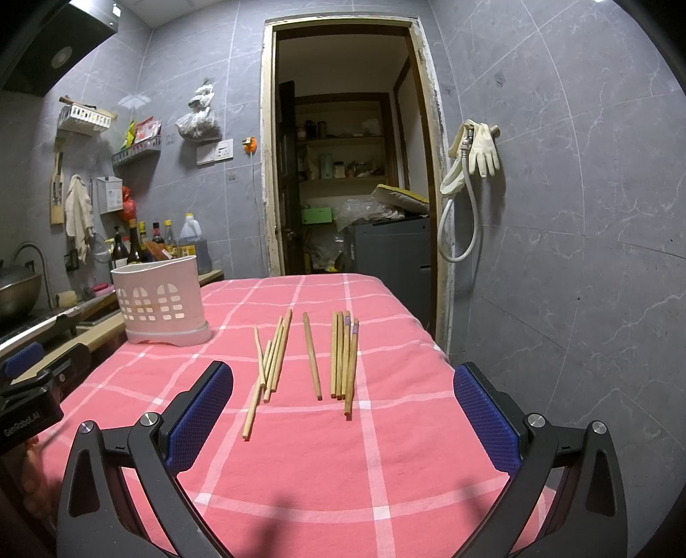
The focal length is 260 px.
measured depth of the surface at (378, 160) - 217.2 cm.
